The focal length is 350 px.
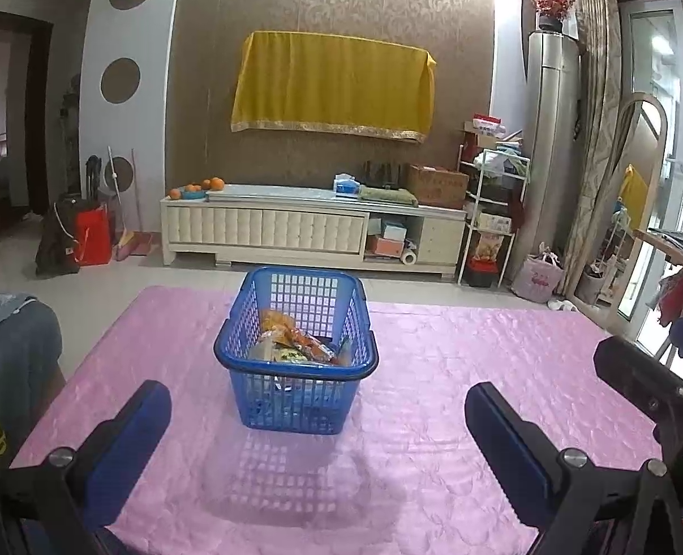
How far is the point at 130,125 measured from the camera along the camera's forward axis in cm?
164.8

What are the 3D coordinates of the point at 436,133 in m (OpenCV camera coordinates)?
(0.587, -0.865, 1.930)

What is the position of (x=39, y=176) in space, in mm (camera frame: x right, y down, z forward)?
(-2760, -956, 2193)

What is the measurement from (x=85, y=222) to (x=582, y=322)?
2195 mm

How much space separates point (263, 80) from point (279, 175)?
0.57 meters

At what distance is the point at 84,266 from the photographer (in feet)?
5.19

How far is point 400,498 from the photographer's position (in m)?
0.32

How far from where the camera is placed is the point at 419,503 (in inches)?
12.32

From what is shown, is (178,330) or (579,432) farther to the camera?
(178,330)

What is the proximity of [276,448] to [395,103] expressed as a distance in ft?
6.18

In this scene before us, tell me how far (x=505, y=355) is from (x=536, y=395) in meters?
0.12

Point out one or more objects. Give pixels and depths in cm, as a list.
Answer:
- snack packets (293, 342): 48.4 cm
- blue plastic basket (296, 388): 34.6 cm
- pink quilted cloth (480, 354): 60.1 cm

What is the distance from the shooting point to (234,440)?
36.3cm

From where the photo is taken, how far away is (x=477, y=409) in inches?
3.85

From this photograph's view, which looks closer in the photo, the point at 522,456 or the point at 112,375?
the point at 522,456

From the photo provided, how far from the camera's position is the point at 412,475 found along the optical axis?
0.35 m

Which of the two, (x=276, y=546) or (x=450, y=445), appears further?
(x=450, y=445)

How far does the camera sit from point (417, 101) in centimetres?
178.4
